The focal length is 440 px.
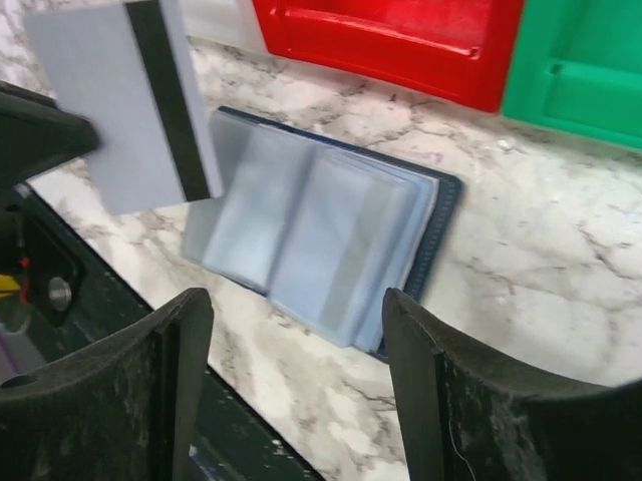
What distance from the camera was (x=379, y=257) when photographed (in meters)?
0.22

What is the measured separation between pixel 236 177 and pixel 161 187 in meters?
0.06

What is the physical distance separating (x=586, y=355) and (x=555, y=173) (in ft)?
0.27

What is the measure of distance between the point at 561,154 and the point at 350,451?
0.631 feet

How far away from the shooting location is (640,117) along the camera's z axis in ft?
0.48

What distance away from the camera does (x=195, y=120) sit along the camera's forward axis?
179 millimetres

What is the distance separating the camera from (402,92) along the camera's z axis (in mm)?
225

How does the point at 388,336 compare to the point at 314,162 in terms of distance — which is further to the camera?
the point at 314,162

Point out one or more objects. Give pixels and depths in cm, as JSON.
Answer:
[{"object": "silvery-grey card", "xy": [118, 100], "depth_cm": 16.7}, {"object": "open card holder", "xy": [324, 230], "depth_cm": 23.7}]

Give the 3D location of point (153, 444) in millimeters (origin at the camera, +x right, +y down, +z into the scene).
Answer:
(-37, 46, 95)

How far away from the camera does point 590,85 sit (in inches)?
5.74

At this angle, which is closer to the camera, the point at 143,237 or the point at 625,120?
the point at 625,120

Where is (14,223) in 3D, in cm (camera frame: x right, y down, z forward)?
(-27.6, -1.5, 38.2)

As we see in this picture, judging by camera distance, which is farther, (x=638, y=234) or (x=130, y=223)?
(x=130, y=223)

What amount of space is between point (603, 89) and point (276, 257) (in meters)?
0.17

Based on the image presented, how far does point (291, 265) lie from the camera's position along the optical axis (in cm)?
24.7

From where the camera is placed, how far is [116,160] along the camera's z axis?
0.594 feet

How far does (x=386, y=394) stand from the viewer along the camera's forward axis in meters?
0.24
